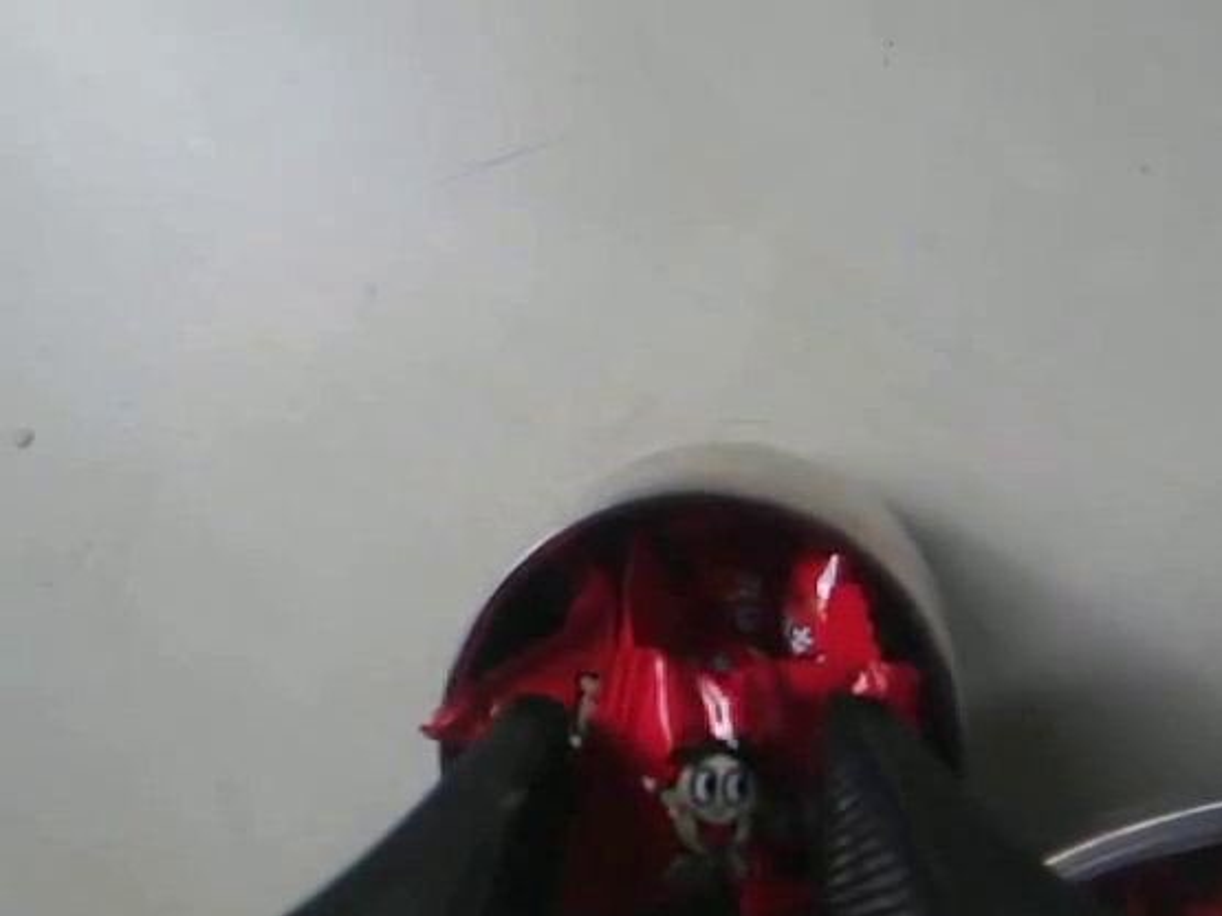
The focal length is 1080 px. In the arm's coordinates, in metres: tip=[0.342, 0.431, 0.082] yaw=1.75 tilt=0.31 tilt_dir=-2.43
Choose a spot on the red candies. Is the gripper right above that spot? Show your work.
Red candies: at (705, 795)
Where the gripper would land: (705, 747)
Gap right in the picture ≈ 0.000 m
Gap up in the picture ≈ -0.005 m
Picture right, in the arm's axes = (cos(yaw), sin(yaw)) = (cos(1.75), sin(1.75)) = (-0.178, 0.984)
Picture up, in the arm's axes = (-sin(yaw), cos(yaw)) = (-0.984, -0.178)
Move = gap right × picture right + gap up × picture up = 0.000 × (-0.178, 0.984) + (-0.005) × (-0.984, -0.178) = (0.005, 0.001) m
New position = tip + move = (0.342, 0.431) + (0.005, 0.001) = (0.347, 0.432) m
Distance to move = √(0.005² + 0.001²) = 0.005 m
Lined up (within 0.02 m)? 0.005 < 0.02, so yes
